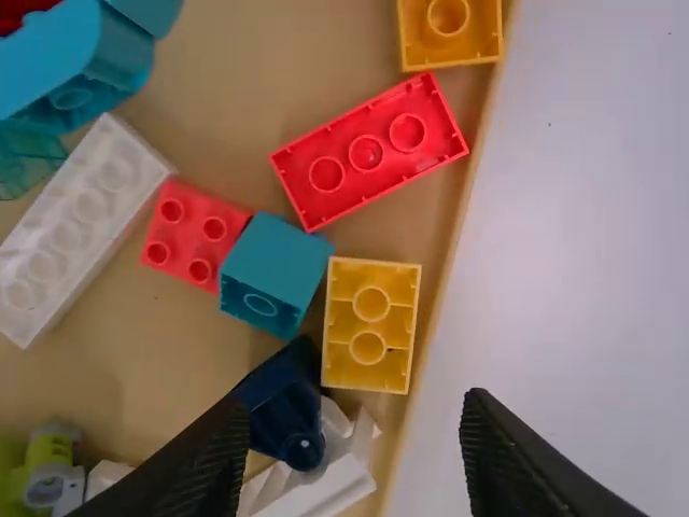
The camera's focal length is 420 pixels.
- Before I do anything, I need to know how wide the teal block located at (276, 276) is. Measure in m.
- Approx. 0.03 m.
- is the small red block located at (196, 235) thinner than 0.019 m across
- No.
- What length does the yellow block located at (368, 325) have in m?
- Approx. 0.05 m.
- What's the minimum gripper opening that fits around the long red block located at (369, 150) in m?
- Approx. 0.03 m.
- Determine the physical width of the yellow block located at (368, 325). Measure in m.
- Approx. 0.03 m.
- what depth is the long white block located at (78, 228) at
Measure in m.
- Approx. 0.16 m.
